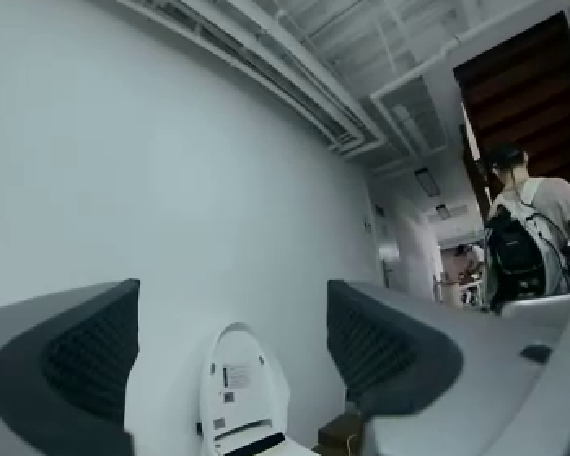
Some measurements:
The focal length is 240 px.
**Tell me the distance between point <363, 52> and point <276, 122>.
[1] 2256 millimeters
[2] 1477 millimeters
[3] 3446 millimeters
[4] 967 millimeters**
[4] 967 millimeters

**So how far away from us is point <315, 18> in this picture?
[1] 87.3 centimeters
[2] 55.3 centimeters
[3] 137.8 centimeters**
[3] 137.8 centimeters

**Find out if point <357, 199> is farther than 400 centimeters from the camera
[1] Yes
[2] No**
[2] No

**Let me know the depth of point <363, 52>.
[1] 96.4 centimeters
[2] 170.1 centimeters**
[2] 170.1 centimeters

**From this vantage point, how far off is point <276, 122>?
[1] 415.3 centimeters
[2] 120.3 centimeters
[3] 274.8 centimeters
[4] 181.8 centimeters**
[4] 181.8 centimeters

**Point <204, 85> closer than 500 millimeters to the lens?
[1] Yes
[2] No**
[2] No

